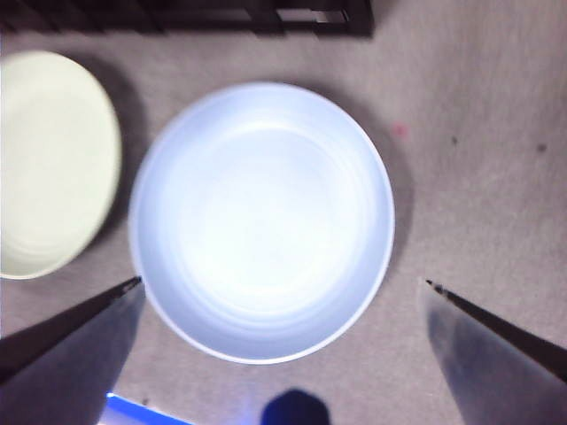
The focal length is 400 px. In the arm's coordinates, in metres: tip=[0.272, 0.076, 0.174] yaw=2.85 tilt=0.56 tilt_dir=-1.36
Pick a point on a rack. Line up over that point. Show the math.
Rack: pixel (221, 17)
Going straight down, the gripper lands at: (353, 273)
Offset right in the image ≈ -0.098 m
Offset up in the image ≈ 0.196 m
Image right, in the arm's axes = (cos(yaw), sin(yaw)) = (cos(2.85), sin(2.85)) = (-0.958, 0.287)
Image up, in the arm's axes = (-sin(yaw), cos(yaw)) = (-0.287, -0.958)
Move = offset right × image right + offset up × image up = -0.098 × (-0.958, 0.287) + 0.196 × (-0.287, -0.958) = (0.038, -0.216) m
Goal = tip + move = (0.272, 0.076) + (0.038, -0.216) = (0.310, -0.140) m
Length of the move = √(0.038² + (-0.216)²) = 0.219 m
Lined up before moving (within 0.02 m)? 0.219 ≥ 0.02, so no
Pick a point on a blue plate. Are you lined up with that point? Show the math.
Blue plate: pixel (261, 222)
Going straight down, the gripper lands at: (353, 273)
Offset right in the image ≈ -0.070 m
Offset up in the image ≈ 0.038 m
Image right, in the arm's axes = (cos(yaw), sin(yaw)) = (cos(2.85), sin(2.85)) = (-0.958, 0.287)
Image up, in the arm's axes = (-sin(yaw), cos(yaw)) = (-0.287, -0.958)
Move = offset right × image right + offset up × image up = -0.070 × (-0.958, 0.287) + 0.038 × (-0.287, -0.958) = (0.056, -0.056) m
Goal = tip + move = (0.272, 0.076) + (0.056, -0.056) = (0.328, 0.020) m
Length of the move = √(0.056² + (-0.056)²) = 0.079 m
Lined up (within 0.02 m)? 0.079 ≥ 0.02, so no
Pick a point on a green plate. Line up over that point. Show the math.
Green plate: pixel (48, 164)
Going straight down, the gripper lands at: (353, 273)
Offset right in the image ≈ -0.279 m
Offset up in the image ≈ 0.095 m
Image right, in the arm's axes = (cos(yaw), sin(yaw)) = (cos(2.85), sin(2.85)) = (-0.958, 0.287)
Image up, in the arm's axes = (-sin(yaw), cos(yaw)) = (-0.287, -0.958)
Move = offset right × image right + offset up × image up = -0.279 × (-0.958, 0.287) + 0.095 × (-0.287, -0.958) = (0.240, -0.171) m
Goal = tip + move = (0.272, 0.076) + (0.240, -0.171) = (0.512, -0.095) m
Length of the move = √(0.240² + (-0.171)²) = 0.295 m
Lined up before moving (within 0.02 m)? 0.295 ≥ 0.02, so no
